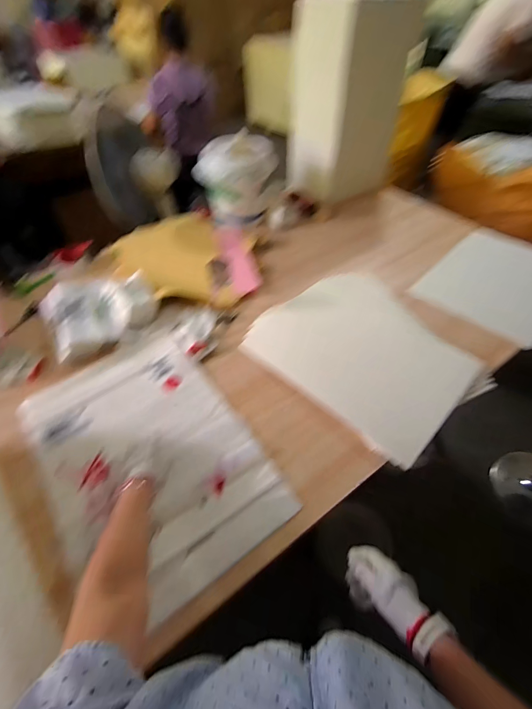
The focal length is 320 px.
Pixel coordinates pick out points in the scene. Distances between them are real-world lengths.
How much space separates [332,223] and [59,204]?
150.4 centimetres

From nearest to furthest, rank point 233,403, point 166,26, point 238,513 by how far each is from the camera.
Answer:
point 238,513 → point 233,403 → point 166,26

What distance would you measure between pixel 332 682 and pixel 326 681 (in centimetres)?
1.1

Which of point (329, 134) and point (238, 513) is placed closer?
point (238, 513)

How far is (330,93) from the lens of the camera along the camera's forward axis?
114.2cm

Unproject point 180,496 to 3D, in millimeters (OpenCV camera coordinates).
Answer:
(-171, 286, 645)

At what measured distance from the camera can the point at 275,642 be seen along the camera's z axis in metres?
0.336

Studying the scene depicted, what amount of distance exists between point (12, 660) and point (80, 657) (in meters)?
0.144

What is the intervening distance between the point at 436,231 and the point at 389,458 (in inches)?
39.02

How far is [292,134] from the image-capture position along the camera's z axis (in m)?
1.361

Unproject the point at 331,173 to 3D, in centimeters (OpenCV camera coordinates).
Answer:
(26.0, -72.2, 127.7)

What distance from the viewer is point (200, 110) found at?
190.4 cm

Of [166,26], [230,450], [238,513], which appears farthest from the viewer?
[166,26]

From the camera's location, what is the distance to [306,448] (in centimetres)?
71.1

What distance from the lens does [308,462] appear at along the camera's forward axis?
27.30 inches

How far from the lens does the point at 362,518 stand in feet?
3.742

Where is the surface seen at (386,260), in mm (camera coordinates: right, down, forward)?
(428, -336, 1144)

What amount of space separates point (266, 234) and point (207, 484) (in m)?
0.922

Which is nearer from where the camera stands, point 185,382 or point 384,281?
point 185,382

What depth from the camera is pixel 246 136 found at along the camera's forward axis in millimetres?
1265

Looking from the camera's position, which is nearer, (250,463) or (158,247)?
(250,463)

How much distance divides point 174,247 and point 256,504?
0.883 meters

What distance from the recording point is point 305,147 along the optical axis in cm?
131.5
